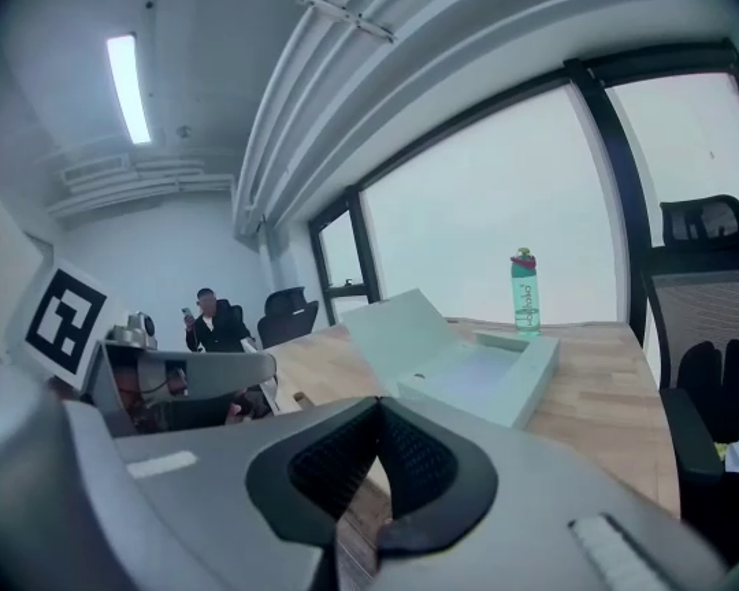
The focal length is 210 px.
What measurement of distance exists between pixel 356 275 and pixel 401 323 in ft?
4.66

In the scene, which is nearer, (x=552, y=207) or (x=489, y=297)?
(x=552, y=207)

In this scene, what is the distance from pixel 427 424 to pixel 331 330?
1.17 m

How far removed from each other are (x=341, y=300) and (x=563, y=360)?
210.5cm

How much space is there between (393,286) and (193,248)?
275.2 centimetres

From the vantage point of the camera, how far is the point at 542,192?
2.271 ft

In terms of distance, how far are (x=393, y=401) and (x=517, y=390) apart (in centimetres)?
28.8

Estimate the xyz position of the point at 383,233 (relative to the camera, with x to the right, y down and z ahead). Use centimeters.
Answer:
(11.1, -49.2, 157.8)

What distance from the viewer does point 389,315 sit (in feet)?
1.96

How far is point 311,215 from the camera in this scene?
2.18 m

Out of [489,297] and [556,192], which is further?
[489,297]

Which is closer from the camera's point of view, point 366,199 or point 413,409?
point 413,409

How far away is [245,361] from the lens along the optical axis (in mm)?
137

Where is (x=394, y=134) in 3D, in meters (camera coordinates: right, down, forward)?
(0.134, -0.917, 0.990)

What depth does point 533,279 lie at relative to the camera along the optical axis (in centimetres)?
48.7

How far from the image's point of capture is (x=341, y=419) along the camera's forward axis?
80 mm

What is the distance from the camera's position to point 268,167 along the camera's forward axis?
1.40 meters

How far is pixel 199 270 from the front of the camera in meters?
2.36

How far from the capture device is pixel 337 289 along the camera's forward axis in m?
2.28

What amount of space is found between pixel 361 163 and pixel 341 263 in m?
1.05

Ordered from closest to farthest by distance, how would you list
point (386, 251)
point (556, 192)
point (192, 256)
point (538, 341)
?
point (538, 341) → point (556, 192) → point (386, 251) → point (192, 256)

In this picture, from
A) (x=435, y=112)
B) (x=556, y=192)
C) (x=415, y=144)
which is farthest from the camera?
(x=415, y=144)

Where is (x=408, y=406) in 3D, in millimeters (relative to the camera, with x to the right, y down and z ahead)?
(19, 55, 93)
